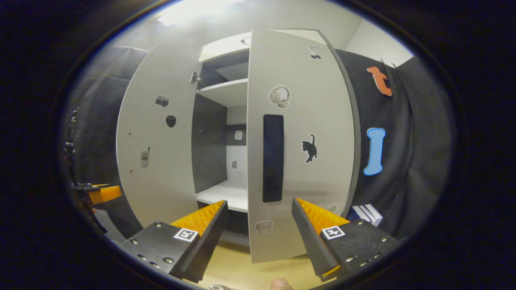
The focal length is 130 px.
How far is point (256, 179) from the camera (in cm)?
21.9
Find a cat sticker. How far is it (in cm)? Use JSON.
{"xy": [309, 148], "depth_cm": 22.8}
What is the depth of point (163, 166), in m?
0.286
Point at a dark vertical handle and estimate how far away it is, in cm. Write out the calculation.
Location: (273, 158)
Endpoints: (263, 158), (283, 158)
Apparent size = 283 - 263 = 20 px
Physical size ≈ 3.6 cm
Distance from the camera = focal length · physical size / apparent size = 130 · 3.6 / 20 = 23.4 cm
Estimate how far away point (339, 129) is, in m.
0.230
